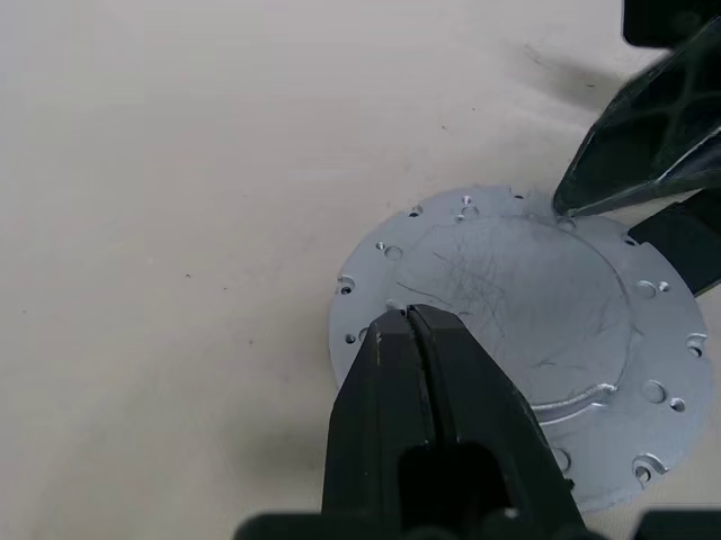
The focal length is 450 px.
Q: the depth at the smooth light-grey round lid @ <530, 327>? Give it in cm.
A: 11.3 cm.
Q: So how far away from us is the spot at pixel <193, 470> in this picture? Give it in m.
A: 0.119 m.
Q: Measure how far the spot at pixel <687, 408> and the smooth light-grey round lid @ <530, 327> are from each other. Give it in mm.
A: 38 mm.
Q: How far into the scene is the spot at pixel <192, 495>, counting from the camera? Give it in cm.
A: 11.6 cm.
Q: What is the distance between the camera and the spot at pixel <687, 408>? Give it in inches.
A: 4.0 in.
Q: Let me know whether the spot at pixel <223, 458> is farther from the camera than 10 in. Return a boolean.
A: False
